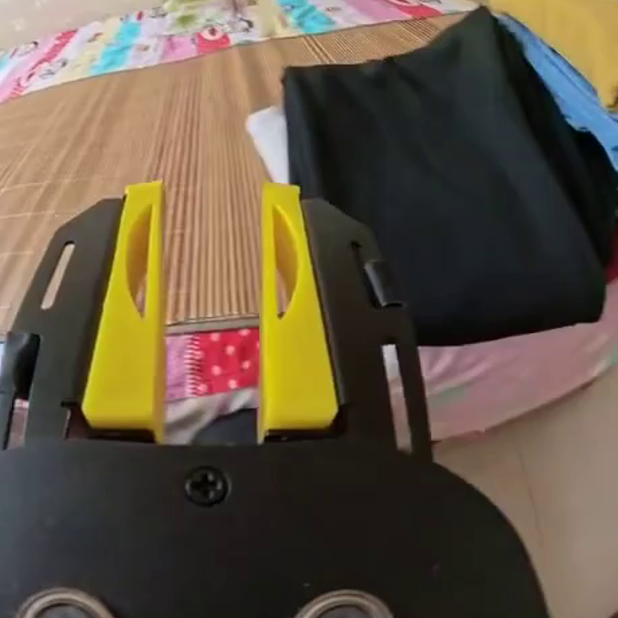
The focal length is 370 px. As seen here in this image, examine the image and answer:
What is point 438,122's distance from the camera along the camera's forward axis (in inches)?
15.00

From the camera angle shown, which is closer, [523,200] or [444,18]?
[523,200]

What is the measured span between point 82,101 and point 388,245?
2.563 feet

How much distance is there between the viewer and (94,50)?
2.894 feet

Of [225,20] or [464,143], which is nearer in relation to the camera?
[464,143]

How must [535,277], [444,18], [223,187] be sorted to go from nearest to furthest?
[535,277] → [223,187] → [444,18]

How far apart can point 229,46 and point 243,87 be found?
284mm

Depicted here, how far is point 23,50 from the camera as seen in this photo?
1007mm

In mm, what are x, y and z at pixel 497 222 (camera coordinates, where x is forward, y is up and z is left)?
(334, 69, -180)

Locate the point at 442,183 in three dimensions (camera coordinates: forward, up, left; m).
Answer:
(0.349, 0.113, -0.135)

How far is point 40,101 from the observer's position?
0.678m

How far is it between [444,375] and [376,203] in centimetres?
18.4

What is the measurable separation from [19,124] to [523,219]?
977 millimetres

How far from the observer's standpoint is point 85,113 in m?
0.620

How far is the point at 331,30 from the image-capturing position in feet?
2.630

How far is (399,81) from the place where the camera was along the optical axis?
16.77 inches

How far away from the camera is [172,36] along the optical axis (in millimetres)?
873

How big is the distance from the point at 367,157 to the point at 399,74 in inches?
6.88

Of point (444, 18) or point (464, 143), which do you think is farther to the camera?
point (444, 18)

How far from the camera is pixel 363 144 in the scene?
0.377 m

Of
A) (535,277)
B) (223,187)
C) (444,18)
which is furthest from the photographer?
(444,18)

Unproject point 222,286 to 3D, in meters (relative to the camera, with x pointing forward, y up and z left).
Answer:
(0.385, 0.021, 0.089)

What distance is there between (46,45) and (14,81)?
409mm
